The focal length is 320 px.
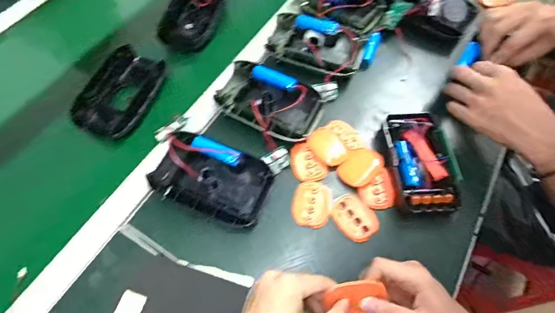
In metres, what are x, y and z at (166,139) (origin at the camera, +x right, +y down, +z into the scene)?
(-0.162, -0.024, 0.471)

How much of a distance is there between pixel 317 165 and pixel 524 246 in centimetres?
47.0

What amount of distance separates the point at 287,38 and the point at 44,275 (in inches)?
18.63

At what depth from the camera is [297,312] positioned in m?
0.279

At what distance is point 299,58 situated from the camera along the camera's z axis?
1.688 ft

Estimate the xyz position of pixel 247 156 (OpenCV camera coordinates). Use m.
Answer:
(-0.040, 0.000, 0.425)

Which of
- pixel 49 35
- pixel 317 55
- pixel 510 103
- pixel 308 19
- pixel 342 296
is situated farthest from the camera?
pixel 49 35

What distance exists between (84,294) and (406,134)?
1.504 ft

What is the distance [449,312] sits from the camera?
317 millimetres

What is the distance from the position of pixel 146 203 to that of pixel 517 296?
738mm

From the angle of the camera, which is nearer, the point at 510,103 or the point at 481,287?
the point at 510,103

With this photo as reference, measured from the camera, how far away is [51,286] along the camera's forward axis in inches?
15.05

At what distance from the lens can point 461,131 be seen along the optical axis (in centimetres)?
51.4

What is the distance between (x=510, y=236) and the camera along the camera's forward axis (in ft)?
2.068

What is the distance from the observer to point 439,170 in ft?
1.399

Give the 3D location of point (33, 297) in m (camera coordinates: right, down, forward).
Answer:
(-0.285, 0.164, 0.376)

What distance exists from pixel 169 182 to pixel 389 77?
15.39 inches

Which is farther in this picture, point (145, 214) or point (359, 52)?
point (359, 52)

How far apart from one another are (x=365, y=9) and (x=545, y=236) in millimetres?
517

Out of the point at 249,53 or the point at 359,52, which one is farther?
the point at 249,53

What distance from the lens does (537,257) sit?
60.6 centimetres

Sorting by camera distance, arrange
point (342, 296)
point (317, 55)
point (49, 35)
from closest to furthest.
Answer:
point (342, 296) → point (317, 55) → point (49, 35)

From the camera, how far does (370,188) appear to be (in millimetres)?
441
